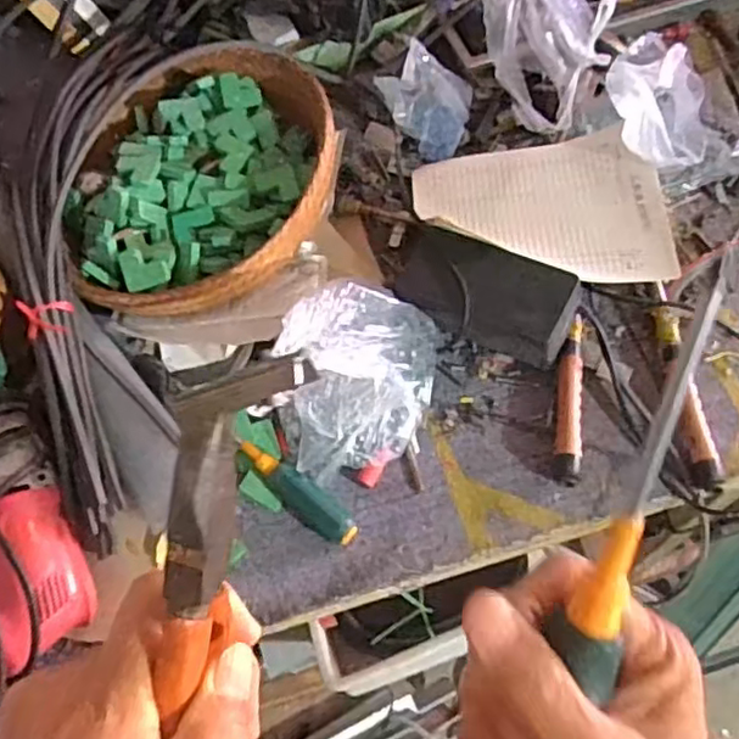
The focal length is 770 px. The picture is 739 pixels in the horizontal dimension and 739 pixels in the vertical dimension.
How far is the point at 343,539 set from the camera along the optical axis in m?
0.684

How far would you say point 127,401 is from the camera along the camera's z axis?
71.0 cm

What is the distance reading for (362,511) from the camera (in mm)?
713

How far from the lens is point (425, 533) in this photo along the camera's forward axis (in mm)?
701

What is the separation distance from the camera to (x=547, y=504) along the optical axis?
704 millimetres

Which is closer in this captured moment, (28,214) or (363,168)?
(28,214)

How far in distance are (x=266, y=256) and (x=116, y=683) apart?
0.534 meters

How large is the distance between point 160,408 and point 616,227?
490 mm

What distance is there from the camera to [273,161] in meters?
0.796

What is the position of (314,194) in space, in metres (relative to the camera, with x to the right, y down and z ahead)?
(-0.052, -0.167, 0.733)

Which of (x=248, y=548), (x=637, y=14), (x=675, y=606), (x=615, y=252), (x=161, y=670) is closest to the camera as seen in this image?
(x=161, y=670)

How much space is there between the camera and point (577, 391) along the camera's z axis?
28.65 inches

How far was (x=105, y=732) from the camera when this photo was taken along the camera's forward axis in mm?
223

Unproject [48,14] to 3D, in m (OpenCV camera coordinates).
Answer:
(-0.388, -0.429, 0.924)

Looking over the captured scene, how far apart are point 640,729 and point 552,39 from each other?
81.0 centimetres

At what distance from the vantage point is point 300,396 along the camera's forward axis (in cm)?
69.7

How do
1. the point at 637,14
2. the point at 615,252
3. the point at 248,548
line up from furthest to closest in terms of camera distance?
the point at 637,14, the point at 615,252, the point at 248,548

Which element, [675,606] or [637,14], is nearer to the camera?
[675,606]

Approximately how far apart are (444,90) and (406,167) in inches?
3.79

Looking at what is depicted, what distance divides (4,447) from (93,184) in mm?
293

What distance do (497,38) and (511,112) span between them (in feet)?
0.278

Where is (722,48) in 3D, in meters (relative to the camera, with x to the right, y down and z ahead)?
(0.440, -0.400, 0.942)
